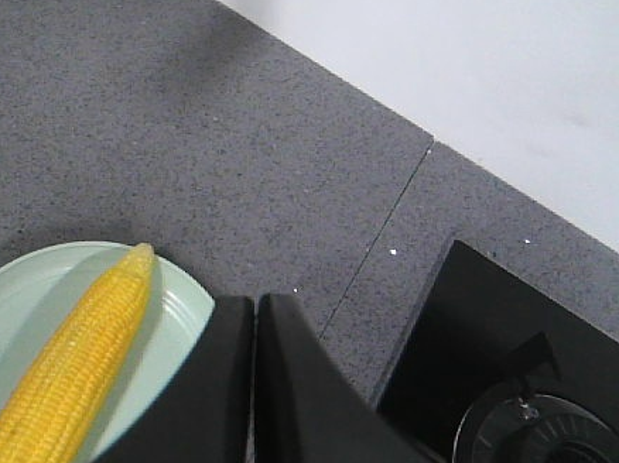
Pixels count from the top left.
The camera sees point (570, 254) at a depth of 0.681 m.
Point (122, 429) has a depth from the camera of 0.452 m.
Looking through the camera, point (433, 211) is about 0.654 m away.
The estimated depth of point (7, 256) from the camera is 0.486 m.
